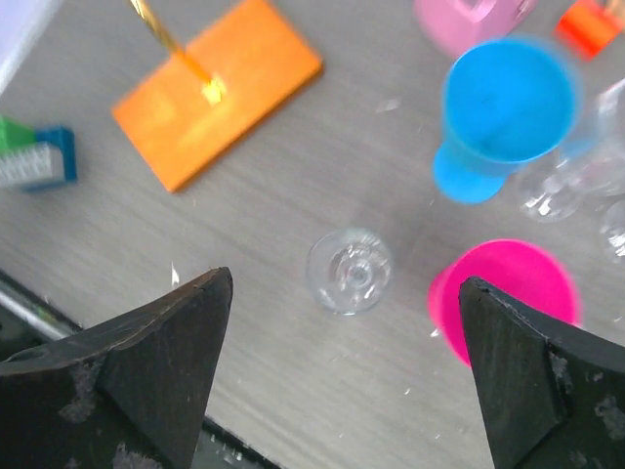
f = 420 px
> Please tell me the depth of pixel (454, 367) as seen from the camera.
a) 16 inches
b) 28 inches
a
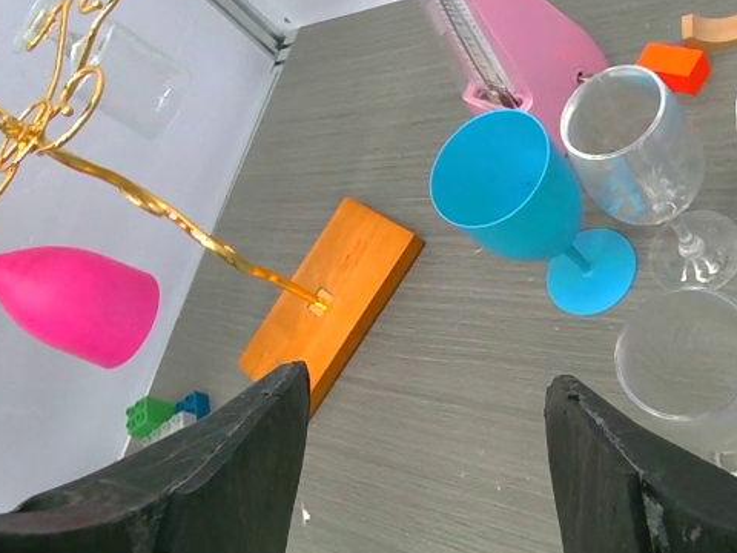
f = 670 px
> Please tell me the depth of pixel (295, 329) as seen from the camera.
a) 14 inches
b) 7 inches
c) 27 inches
d) 4 inches
c
